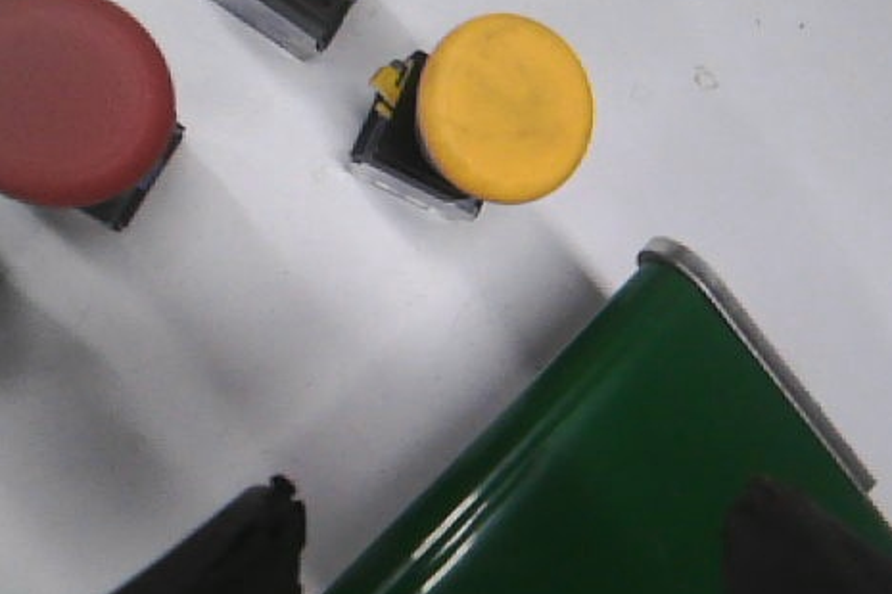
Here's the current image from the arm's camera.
- How wide do my fingers need to spread to hold the yellow button located at x=505, y=94? Use cm. No need to be exact. Leave out the unit.
= 4
- How far does the red button located at x=52, y=94 sit from the yellow button located at x=505, y=94? Use cm. No need to be exact. Leave out the unit.
= 8
- If I'm looking through this camera, how far away is the yellow button located at x=505, y=94? Use cm. No need to be exact. Leave out the unit.
= 19
